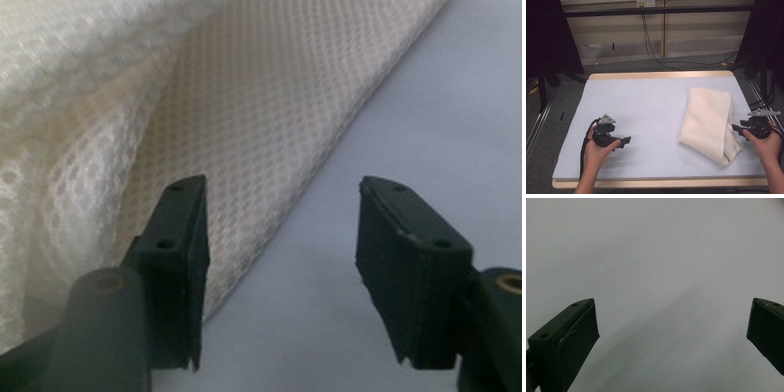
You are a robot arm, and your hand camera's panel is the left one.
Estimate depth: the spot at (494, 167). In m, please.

Approximately 0.152 metres.

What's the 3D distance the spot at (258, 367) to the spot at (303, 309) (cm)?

Approximately 2.1 centimetres.

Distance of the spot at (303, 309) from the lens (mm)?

Approximately 130 millimetres.

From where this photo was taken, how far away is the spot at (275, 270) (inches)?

Approximately 5.3 inches.

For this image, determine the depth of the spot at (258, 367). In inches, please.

Approximately 4.8 inches.

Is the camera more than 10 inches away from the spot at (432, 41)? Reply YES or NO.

NO.

